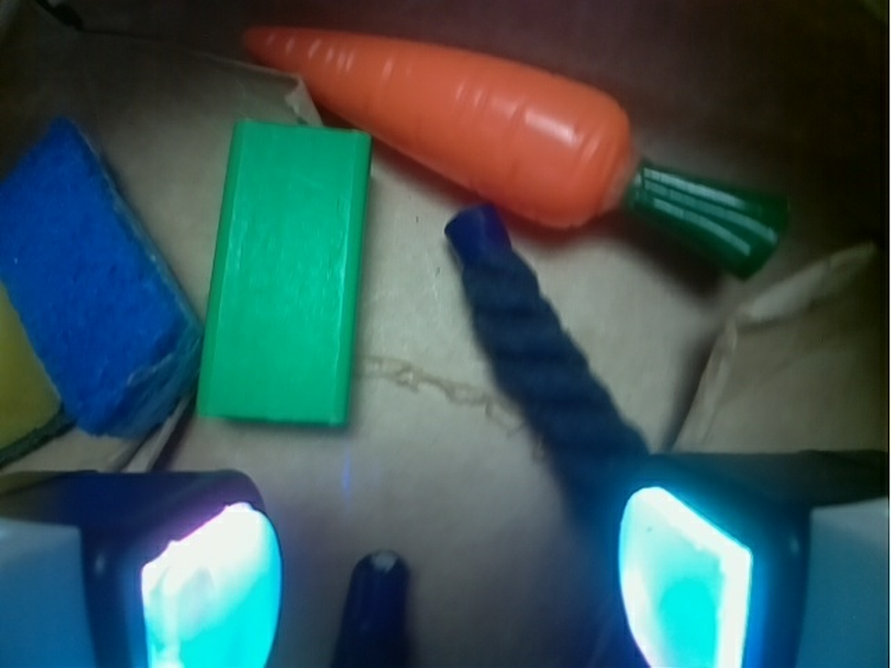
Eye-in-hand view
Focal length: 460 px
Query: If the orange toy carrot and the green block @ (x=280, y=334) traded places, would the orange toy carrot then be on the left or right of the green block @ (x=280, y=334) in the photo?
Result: left
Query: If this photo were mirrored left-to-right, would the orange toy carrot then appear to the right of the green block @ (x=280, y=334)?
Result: no
